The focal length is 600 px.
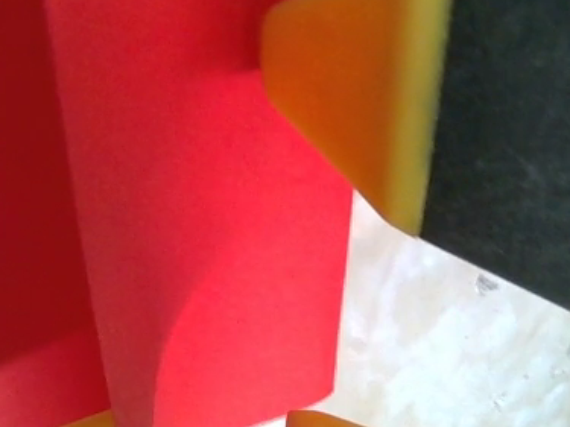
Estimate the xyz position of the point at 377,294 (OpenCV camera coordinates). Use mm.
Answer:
(24, 21, 161)

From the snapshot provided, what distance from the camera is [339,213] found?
0.143 meters

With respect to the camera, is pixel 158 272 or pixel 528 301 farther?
pixel 528 301

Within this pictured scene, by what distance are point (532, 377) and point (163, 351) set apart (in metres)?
0.163

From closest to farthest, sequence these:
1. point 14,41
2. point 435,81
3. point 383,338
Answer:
1. point 435,81
2. point 14,41
3. point 383,338

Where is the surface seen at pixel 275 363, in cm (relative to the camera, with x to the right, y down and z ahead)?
(-0.2, 3.6, 14.5)

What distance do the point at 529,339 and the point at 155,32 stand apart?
178mm

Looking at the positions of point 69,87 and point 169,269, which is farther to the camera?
point 169,269

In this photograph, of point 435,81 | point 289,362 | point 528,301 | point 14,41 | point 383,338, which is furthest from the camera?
point 528,301

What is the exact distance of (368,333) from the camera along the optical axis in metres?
0.163

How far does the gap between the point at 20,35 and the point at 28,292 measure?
0.143 ft

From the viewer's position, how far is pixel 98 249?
107 millimetres

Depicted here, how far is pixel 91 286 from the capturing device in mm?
108

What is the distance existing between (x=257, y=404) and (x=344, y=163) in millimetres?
87

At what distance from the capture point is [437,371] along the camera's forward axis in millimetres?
191

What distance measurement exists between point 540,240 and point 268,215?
69mm

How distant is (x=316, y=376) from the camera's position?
156mm

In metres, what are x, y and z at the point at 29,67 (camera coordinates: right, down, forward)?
(-0.040, -0.023, 0.091)

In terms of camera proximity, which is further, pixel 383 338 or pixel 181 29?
pixel 383 338

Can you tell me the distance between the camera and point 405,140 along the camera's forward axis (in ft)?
0.220

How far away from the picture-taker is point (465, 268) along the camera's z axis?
0.184m

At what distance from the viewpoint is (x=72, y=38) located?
0.307 feet

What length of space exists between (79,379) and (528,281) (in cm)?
8.3
